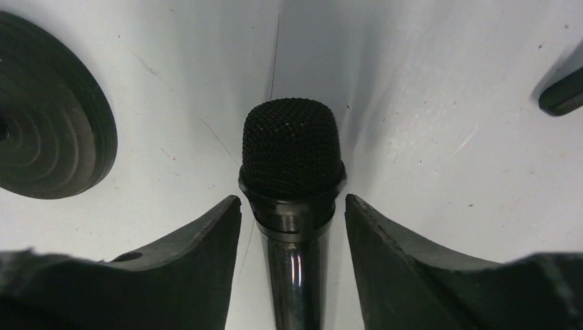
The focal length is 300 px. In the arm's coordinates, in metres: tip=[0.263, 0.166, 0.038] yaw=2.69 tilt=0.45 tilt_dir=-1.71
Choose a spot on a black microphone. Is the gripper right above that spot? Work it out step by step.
Black microphone: at (292, 173)
Going straight down, the gripper lands at: (292, 200)
Gap right in the picture: about 0.003 m
Gap up in the picture: about 0.022 m
Picture right, in the arm's axes = (cos(yaw), sin(yaw)) = (cos(2.69), sin(2.69)) = (-0.900, 0.436)
Picture up, in the arm's axes = (-sin(yaw), cos(yaw)) = (-0.436, -0.900)
Move = gap right * picture right + gap up * picture up = 0.003 * (-0.900, 0.436) + 0.022 * (-0.436, -0.900) = (-0.012, -0.018) m
New position = tip + move = (0.263, 0.166) + (-0.012, -0.018) = (0.251, 0.148) m
Distance to move = sqrt((-0.012)^2 + (-0.018)^2) = 0.022 m
Lined up (within 0.02 m)? 0.022 >= 0.02, so no
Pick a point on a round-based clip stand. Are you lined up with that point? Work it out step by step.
Round-based clip stand: at (57, 124)
Going straight down, the gripper lands at: (292, 200)
Gap right in the picture: about -0.133 m
Gap up in the picture: about 0.031 m
Picture right, in the arm's axes = (cos(yaw), sin(yaw)) = (cos(2.69), sin(2.69)) = (-0.900, 0.436)
Picture up, in the arm's axes = (-sin(yaw), cos(yaw)) = (-0.436, -0.900)
Move = gap right * picture right + gap up * picture up = -0.133 * (-0.900, 0.436) + 0.031 * (-0.436, -0.900) = (0.106, -0.086) m
New position = tip + move = (0.263, 0.166) + (0.106, -0.086) = (0.369, 0.080) m
Distance to move = sqrt(0.106^2 + (-0.086)^2) = 0.136 m
Lined up (within 0.02 m)? 0.136 >= 0.02, so no
